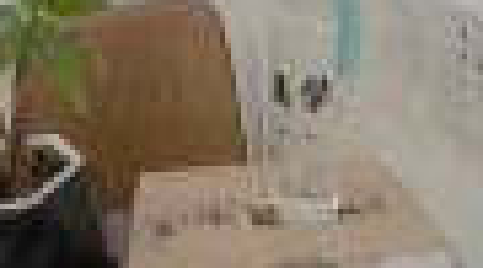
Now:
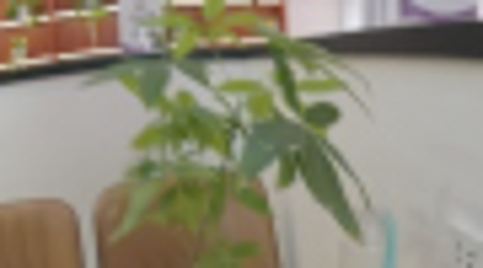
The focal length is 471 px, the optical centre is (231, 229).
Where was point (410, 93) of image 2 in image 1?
out of view
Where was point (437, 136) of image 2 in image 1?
out of view
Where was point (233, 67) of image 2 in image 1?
out of view
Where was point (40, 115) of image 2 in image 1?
out of view
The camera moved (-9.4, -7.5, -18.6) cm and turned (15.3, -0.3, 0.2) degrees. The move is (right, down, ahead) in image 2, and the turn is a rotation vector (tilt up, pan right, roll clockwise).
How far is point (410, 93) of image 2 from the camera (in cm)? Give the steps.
In image 1: out of view, so can't triangulate
Estimated depth ≈ 55.7 cm
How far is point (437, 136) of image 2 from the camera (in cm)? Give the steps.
In image 1: out of view, so can't triangulate
Estimated depth ≈ 50.9 cm
